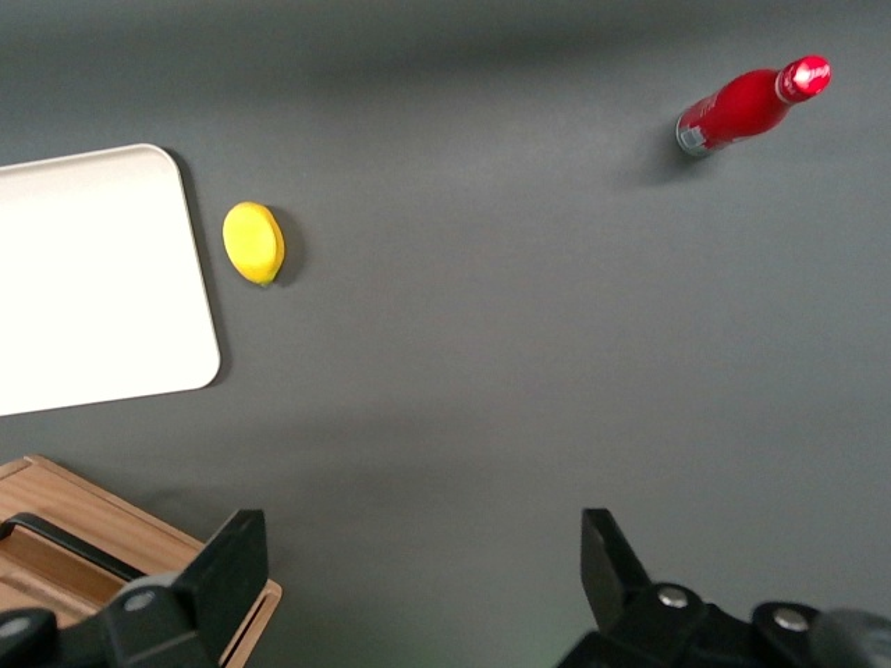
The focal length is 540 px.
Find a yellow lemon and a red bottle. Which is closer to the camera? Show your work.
Yellow lemon: pixel (252, 244), depth: about 55.5 cm
Red bottle: pixel (753, 102), depth: about 43.3 cm
Comparison: 43.3 < 55.5
Closer to the camera: red bottle
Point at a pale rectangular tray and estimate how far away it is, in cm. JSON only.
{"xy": [99, 279], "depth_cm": 59.8}
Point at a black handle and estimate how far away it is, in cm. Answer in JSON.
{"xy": [63, 542], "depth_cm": 51.2}
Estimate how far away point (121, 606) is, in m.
0.097
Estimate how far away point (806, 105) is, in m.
0.556
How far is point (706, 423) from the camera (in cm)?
61.3
